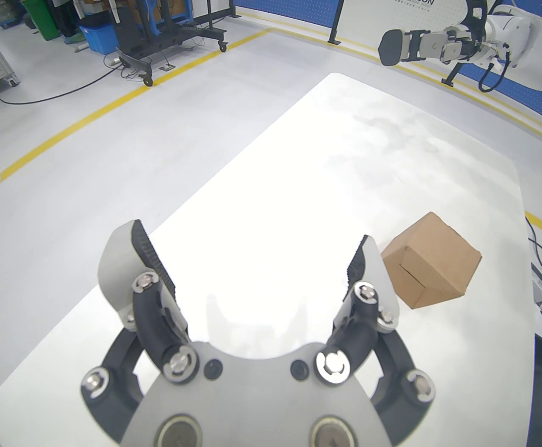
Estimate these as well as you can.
### depth of the carton at pixel (x=432, y=263)
(Unit: centimeters) Format: JSON
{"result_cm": 22.0}

### depth of the spot at (x=197, y=217)
(Unit: centimeters) Format: JSON
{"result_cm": 31.0}

### depth of the spot at (x=205, y=93)
(Unit: centimeters) Format: JSON
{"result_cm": 163.8}

